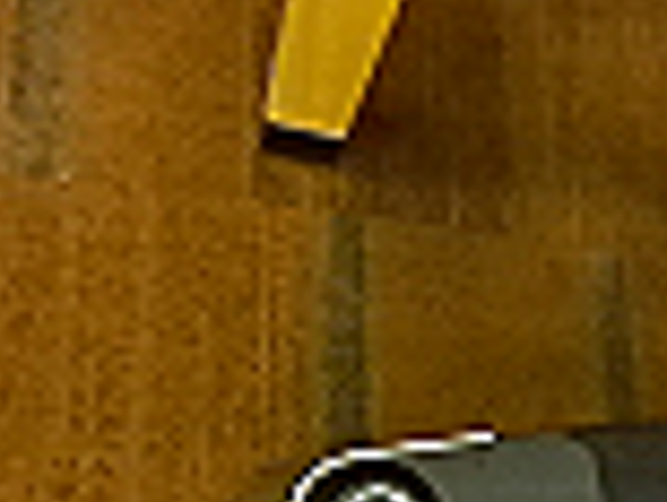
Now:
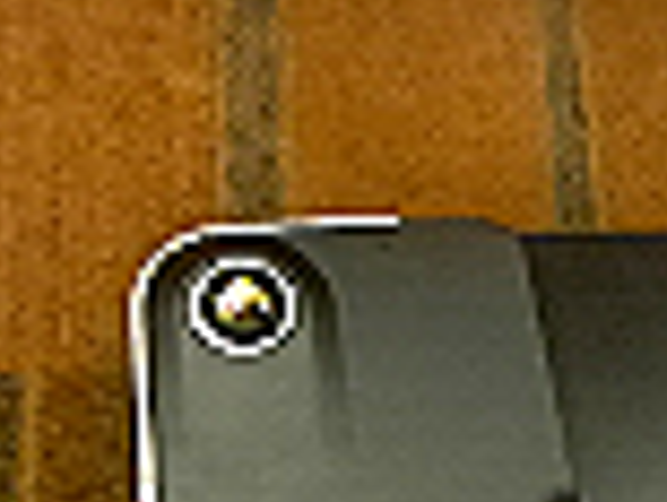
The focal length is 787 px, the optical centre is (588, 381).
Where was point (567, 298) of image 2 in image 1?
[626, 492]
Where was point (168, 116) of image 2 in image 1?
[256, 302]
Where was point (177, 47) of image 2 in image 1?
[264, 239]
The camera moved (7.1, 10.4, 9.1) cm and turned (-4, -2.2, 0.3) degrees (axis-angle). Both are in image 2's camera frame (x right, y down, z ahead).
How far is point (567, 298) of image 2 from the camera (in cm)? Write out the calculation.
In image 1: (626, 492)
Lens distortion: small
With the camera's turn undone = (626, 492) rotated by (4, 2.2, -0.3) degrees = (656, 436)
Shift in y = 436 - 298 = 138 px
Pixels from centre = 436 - 381 = 55 px
Depth = (focal length × move down - pixels from centre × move ahead) / shift = (787 × 10.4 - 55 × 9.1) / 138 = (8184.8 - 500.5) / 138 = 7684.3 / 138 = 55.7 cm
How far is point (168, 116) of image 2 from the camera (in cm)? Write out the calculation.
In image 1: (256, 302)
Lens distortion: small
With the camera's turn undone = (256, 302) rotated by (4, 2.2, -0.3) degrees = (288, 249)
Shift in y = 249 - 116 = 133 px
Pixels from centre = 249 - 381 = -132 px
Depth = (focal length × move down - pixels from centre × move ahead) / shift = (787 × 10.4 - (-132) × 9.1) / 133 = (8184.8 - (-1201.2)) / 133 = 9386 / 133 = 70.6 cm
